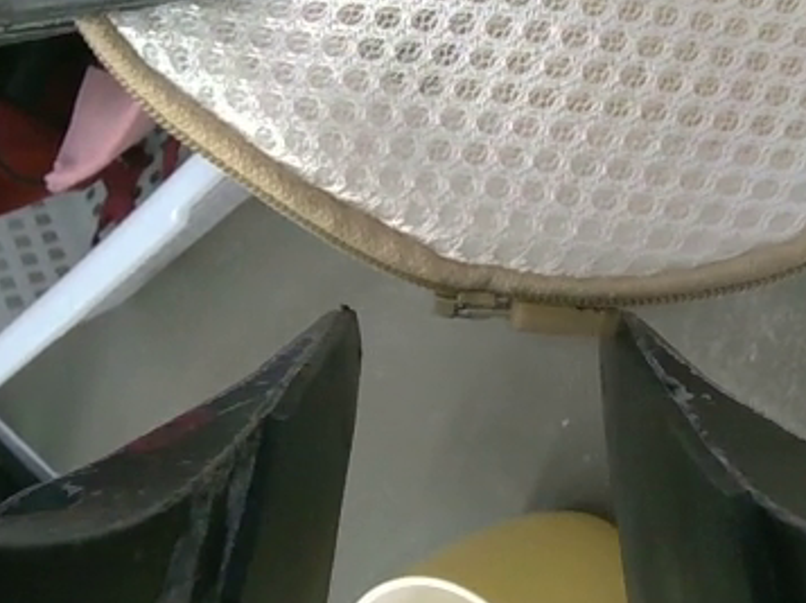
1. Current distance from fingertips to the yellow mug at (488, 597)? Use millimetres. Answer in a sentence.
Right now, the yellow mug at (488, 597) is 134 mm from the gripper tips.
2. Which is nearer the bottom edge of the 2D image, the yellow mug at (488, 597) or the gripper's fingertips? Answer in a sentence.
The yellow mug at (488, 597) is closer to the bottom edge than the gripper's fingertips.
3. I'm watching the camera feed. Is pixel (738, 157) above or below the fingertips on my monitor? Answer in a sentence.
In the photo, pixel (738, 157) is above the fingertips.
